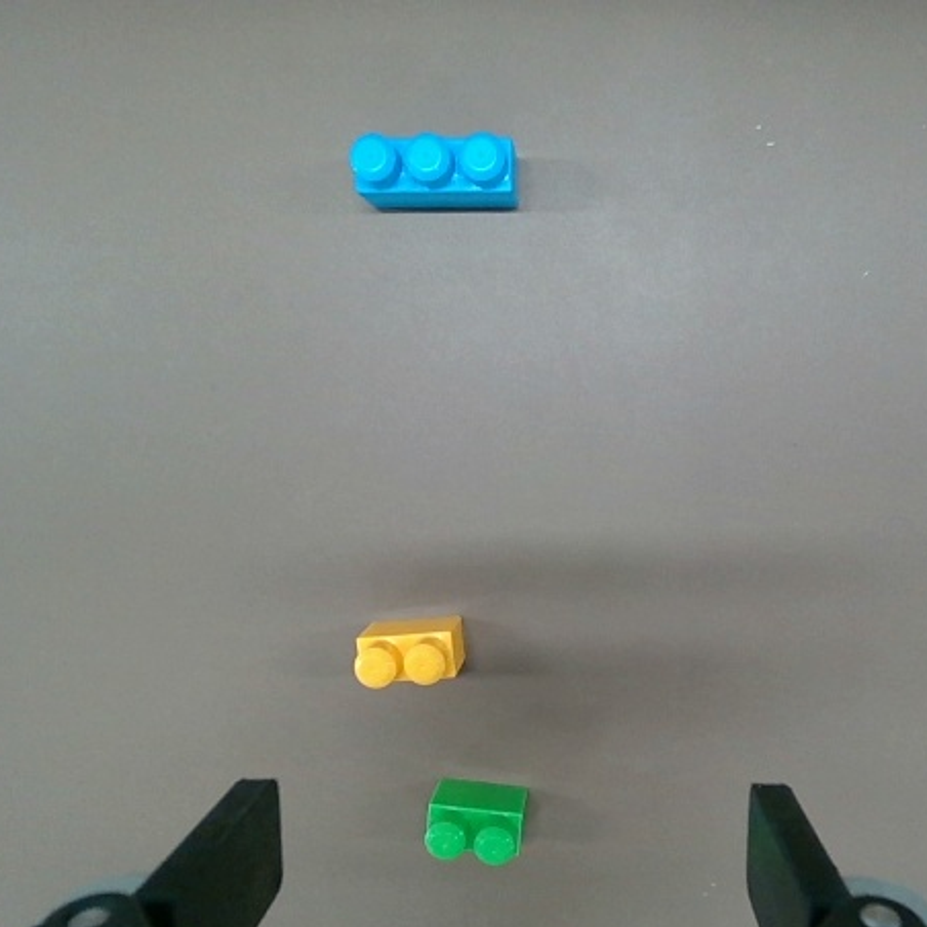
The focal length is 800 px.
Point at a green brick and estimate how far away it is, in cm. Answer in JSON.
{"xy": [472, 815], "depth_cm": 52.4}
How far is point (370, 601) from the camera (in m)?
0.546
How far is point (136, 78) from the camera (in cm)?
50.1
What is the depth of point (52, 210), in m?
0.513
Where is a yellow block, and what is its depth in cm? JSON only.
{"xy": [423, 651], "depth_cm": 49.6}
